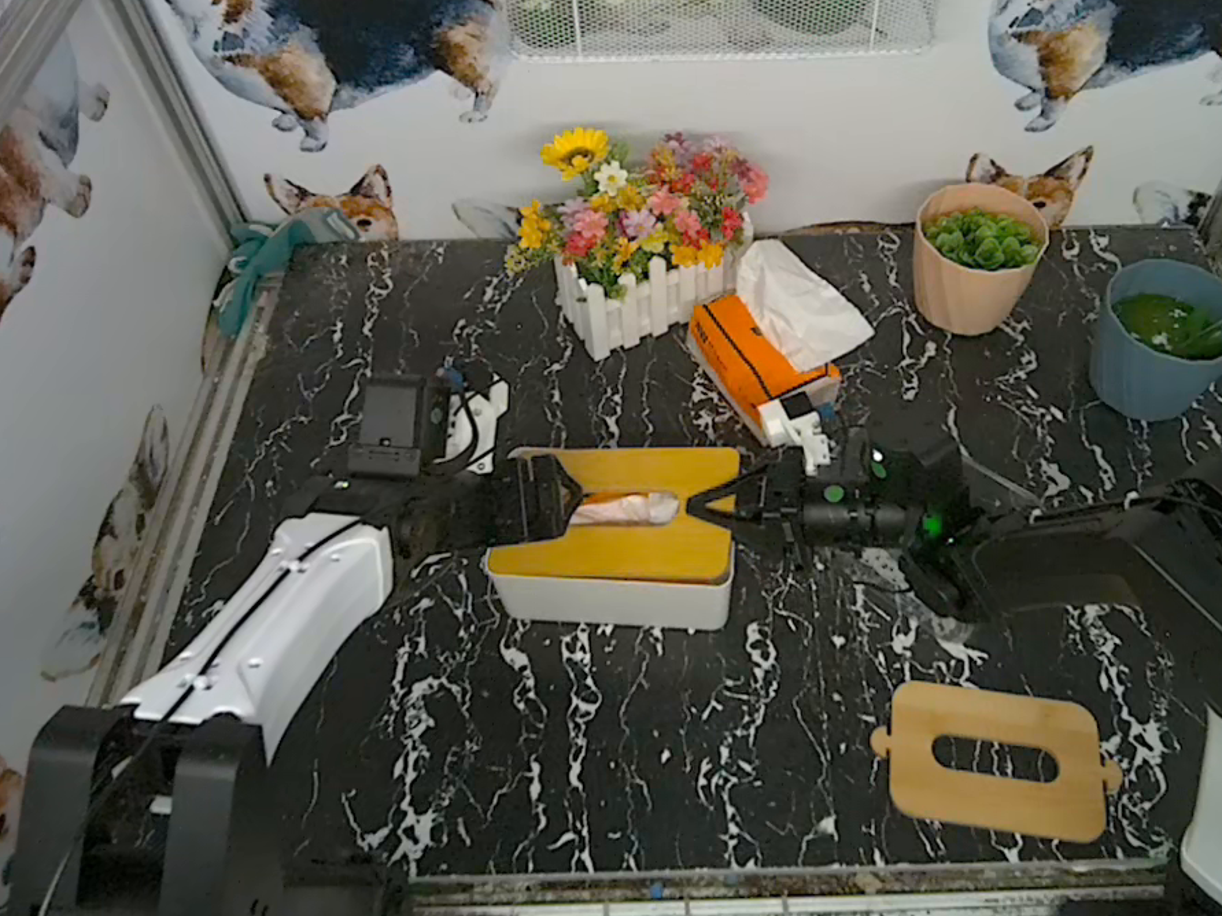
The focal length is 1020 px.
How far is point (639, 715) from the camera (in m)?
0.883
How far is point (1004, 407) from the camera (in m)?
1.086
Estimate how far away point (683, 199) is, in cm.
104.2
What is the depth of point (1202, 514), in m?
0.582
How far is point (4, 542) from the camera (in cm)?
81.7
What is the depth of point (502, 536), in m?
0.790
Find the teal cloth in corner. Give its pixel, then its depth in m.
(254, 243), 1.208 m
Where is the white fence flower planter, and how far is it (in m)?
(650, 236), 1.032 m
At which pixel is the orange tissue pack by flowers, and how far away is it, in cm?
(741, 351), 104.3 cm
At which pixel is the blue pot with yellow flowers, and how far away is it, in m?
(1167, 333), 1.055 m
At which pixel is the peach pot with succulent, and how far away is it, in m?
(978, 247), 1.048 m
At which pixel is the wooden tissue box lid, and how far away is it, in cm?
(1070, 804), 84.0 cm
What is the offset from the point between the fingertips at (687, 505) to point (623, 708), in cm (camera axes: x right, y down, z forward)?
-5.6, 17.8, 2.0
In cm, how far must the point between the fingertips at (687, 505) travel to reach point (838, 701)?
21.7
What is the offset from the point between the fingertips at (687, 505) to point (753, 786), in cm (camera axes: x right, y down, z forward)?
5.4, 22.7, -2.0
